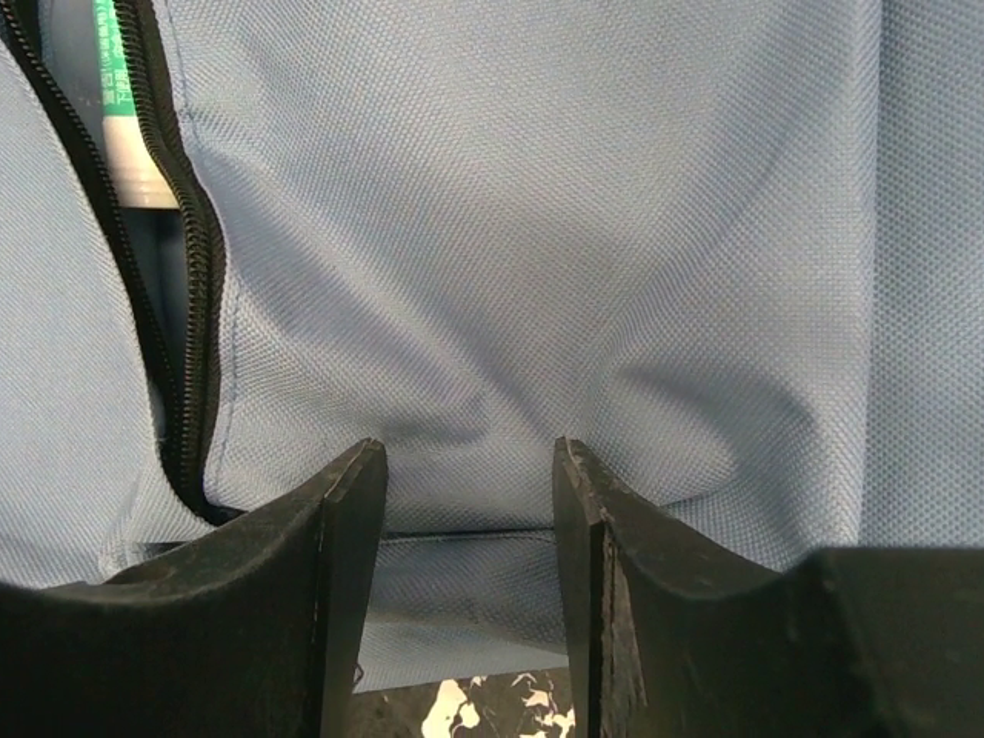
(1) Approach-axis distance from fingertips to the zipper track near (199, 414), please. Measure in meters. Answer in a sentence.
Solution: The forward distance from the fingertips along the tool axis to the zipper track near (199, 414) is 0.015 m.
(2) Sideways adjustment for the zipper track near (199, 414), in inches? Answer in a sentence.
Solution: I need to move sideways to line up with the zipper track near (199, 414), and the move is 2.6 in left.
